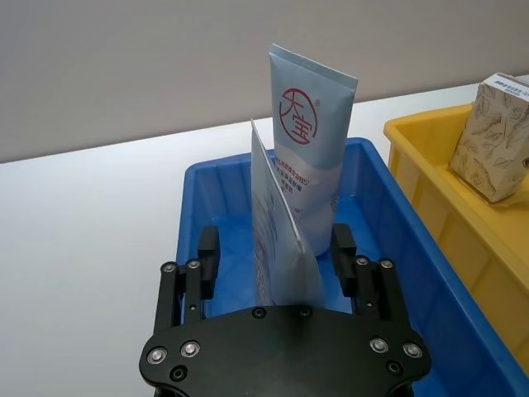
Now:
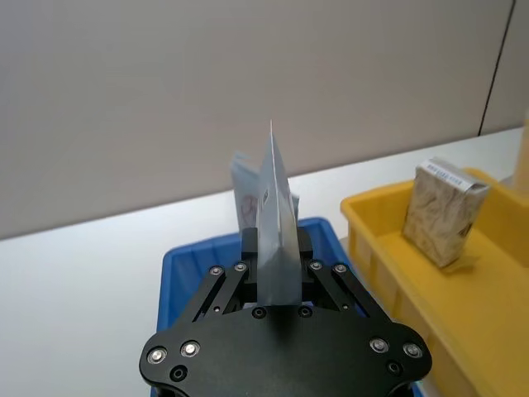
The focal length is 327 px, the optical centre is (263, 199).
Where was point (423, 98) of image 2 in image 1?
[486, 18]
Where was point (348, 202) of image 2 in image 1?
[393, 124]
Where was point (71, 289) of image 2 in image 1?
[88, 206]
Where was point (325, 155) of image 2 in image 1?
[363, 83]
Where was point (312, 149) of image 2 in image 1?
[350, 74]
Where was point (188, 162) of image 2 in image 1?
[213, 79]
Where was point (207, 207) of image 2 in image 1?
[231, 132]
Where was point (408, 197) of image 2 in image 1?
[463, 123]
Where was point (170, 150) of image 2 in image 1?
[194, 64]
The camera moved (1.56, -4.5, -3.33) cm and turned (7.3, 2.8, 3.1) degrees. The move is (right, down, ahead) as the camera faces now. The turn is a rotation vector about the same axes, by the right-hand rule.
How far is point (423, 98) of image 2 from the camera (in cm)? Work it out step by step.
Match in image 1: (486, 18)
Lens distortion: small
With the camera's turn undone = (486, 18) rotated by (-7.3, -2.8, -3.1) degrees = (443, 63)
Parallax in y = 63 - 98 = -35 px
Pixels from centre = 63 - 199 = -136 px
Depth = (focal length * move down - pixels from centre * move ahead) / parallax = (327 * (-4.5) - (-136) * (-3.33)) / (-35) = (-1471.5 - 452.88) / (-35) = -1924.38 / (-35) = 55.0 cm
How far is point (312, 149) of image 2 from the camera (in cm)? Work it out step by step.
Match in image 1: (350, 74)
Lens distortion: small
With the camera's turn undone = (350, 74) rotated by (-7.3, -2.8, -3.1) degrees = (325, 117)
Parallax in y = 117 - 149 = -32 px
Pixels from centre = 117 - 199 = -82 px
Depth = (focal length * move down - pixels from centre * move ahead) / parallax = (327 * (-4.5) - (-82) * (-3.33)) / (-32) = (-1471.5 - 273.06) / (-32) = -1744.56 / (-32) = 54.5 cm
